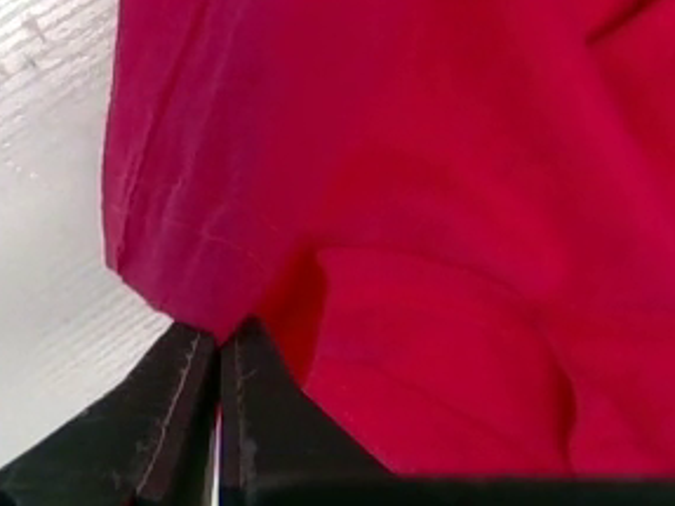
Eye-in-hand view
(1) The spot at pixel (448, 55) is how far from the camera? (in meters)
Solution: 0.275 m
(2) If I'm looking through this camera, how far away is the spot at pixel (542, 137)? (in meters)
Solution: 0.282 m
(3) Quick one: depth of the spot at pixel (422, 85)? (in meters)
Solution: 0.275 m
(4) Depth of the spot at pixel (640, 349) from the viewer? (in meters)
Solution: 0.313 m
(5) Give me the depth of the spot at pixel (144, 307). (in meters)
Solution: 0.303 m
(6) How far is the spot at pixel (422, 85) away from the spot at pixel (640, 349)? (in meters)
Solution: 0.116 m
